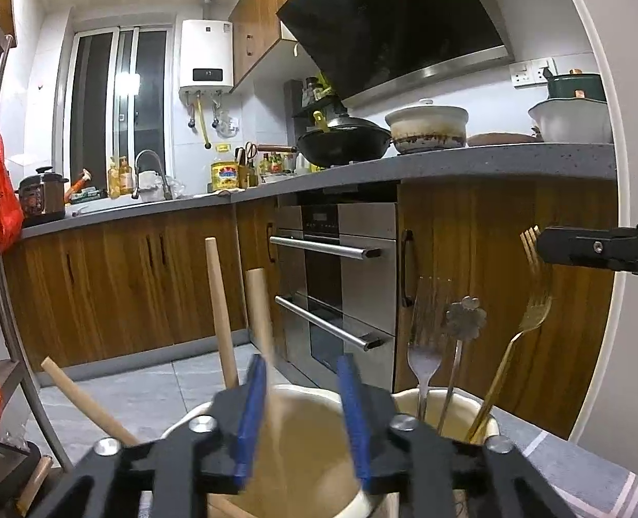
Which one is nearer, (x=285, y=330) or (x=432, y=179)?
(x=432, y=179)

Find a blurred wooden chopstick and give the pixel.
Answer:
(264,320)

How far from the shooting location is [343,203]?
76.3cm

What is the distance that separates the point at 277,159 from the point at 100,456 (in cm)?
185.0

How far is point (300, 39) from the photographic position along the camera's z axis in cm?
125.0

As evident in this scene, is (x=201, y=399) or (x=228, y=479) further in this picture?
(x=201, y=399)

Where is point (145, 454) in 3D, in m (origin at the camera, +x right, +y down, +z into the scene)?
(-0.048, 0.054, 0.066)

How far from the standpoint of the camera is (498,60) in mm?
765

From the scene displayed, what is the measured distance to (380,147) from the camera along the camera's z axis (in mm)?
1071

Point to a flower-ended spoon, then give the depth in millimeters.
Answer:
(464, 318), 176 millimeters

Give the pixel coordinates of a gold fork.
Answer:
[528,323]

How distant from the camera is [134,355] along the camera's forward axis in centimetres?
129.9

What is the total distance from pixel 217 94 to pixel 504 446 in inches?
88.40

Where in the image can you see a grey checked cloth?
(613,506)

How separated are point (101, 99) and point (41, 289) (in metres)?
1.36

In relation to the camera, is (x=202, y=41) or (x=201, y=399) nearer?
(x=201, y=399)

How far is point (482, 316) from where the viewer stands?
0.573 ft

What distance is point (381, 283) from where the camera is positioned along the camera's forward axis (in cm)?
68.1

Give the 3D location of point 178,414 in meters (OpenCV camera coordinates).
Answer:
(-0.527, 0.579, 1.005)

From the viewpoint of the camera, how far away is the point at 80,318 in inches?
44.81

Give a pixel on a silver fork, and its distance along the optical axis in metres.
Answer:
[425,356], 0.180 metres

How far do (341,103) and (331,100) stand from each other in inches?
1.99

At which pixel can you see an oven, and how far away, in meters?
(334, 279), 0.838 meters
